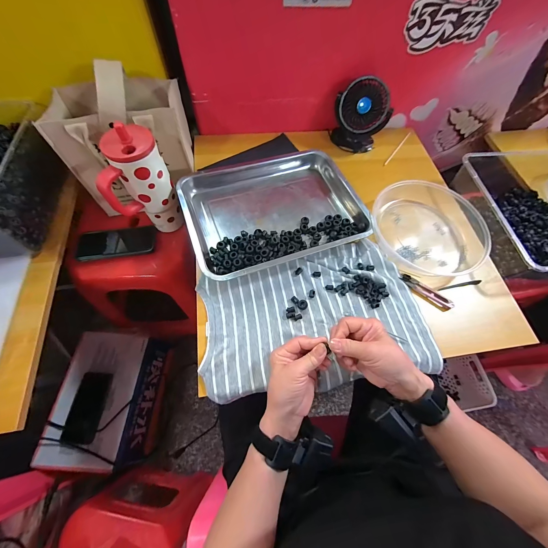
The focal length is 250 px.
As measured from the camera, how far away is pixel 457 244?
0.524 meters

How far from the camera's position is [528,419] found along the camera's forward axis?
87.9 centimetres

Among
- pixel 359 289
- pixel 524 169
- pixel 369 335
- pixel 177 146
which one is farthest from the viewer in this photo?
pixel 524 169

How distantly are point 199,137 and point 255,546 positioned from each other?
29.25 inches

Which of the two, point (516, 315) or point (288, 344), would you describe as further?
point (516, 315)

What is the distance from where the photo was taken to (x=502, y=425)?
863 millimetres

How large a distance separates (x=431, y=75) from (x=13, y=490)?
1316 millimetres

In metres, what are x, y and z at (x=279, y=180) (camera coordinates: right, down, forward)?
(0.013, -0.213, 0.567)

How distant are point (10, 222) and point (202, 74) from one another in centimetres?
45.5

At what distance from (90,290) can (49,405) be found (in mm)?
350

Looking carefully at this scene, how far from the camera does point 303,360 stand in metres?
0.343

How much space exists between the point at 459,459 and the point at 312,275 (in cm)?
31.6

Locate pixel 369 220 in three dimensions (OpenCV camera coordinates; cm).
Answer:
(18.9, -10.7, 49.2)

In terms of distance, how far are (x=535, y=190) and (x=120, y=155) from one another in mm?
984

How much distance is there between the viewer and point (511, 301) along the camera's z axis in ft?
1.547

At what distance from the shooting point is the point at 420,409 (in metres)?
0.318

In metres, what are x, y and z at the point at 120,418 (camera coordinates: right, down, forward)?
(-0.402, 0.381, 0.653)

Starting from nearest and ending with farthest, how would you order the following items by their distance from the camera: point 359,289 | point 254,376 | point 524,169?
1. point 254,376
2. point 359,289
3. point 524,169

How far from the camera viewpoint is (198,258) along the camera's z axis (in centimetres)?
42.7

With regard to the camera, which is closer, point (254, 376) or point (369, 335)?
point (369, 335)

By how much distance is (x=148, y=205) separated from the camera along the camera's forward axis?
49.8cm

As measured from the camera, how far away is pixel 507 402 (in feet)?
2.954

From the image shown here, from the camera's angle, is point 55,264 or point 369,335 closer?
point 369,335
